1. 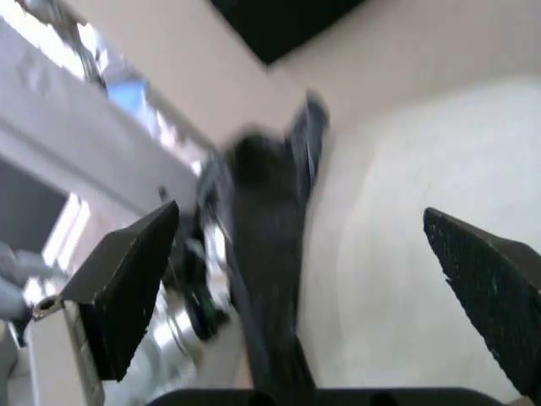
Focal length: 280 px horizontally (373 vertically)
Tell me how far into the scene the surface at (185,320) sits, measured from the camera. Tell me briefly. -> It's about 378mm away.
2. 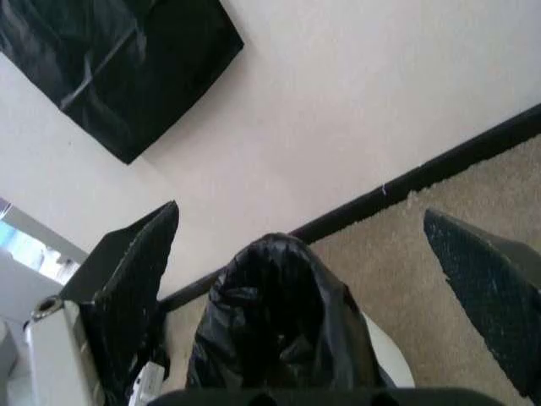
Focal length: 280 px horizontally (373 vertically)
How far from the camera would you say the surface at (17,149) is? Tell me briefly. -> Roughly 584mm from the viewpoint.
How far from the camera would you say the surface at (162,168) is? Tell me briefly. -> Roughly 592mm from the viewpoint.
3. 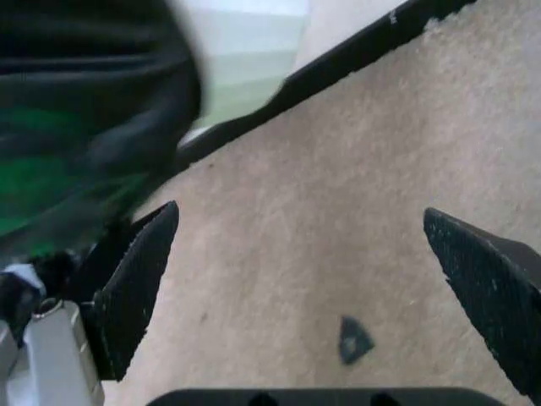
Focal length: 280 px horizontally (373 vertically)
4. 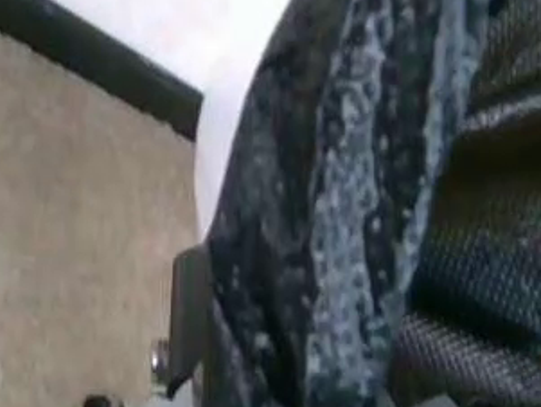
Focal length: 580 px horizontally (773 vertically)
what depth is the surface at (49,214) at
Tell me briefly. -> 481mm or so.
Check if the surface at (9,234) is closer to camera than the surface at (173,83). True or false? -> True.
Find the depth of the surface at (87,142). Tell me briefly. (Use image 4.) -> The depth is 520mm.
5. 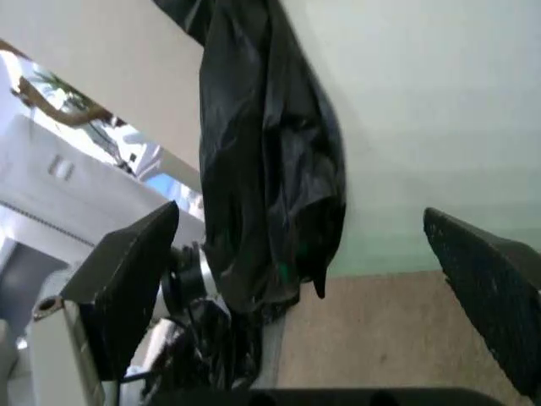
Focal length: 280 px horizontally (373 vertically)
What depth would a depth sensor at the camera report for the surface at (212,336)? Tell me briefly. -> Around 950mm.
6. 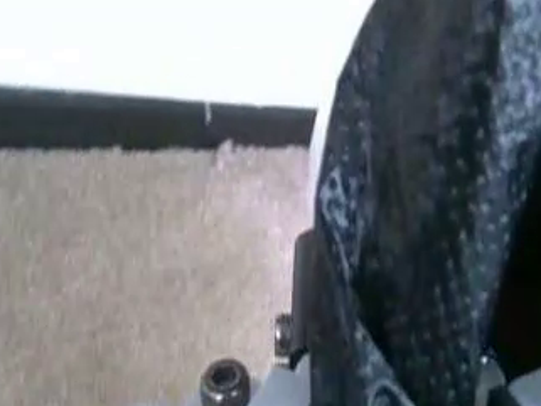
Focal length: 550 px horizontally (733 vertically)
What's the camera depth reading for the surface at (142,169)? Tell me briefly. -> Maybe 564mm.
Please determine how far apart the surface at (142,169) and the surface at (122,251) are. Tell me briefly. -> ~81mm
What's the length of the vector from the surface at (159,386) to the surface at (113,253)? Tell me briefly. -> approx 101mm
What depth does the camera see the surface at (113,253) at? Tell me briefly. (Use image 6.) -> That's 503mm.
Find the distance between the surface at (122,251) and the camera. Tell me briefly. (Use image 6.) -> It's about 509mm away.
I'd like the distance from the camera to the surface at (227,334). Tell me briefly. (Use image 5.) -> I'd estimate 948mm.
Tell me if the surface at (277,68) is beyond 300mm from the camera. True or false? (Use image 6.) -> True.
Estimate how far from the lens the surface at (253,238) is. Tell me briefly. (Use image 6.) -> The camera is 615mm from the surface at (253,238).
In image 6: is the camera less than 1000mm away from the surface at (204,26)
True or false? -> True.
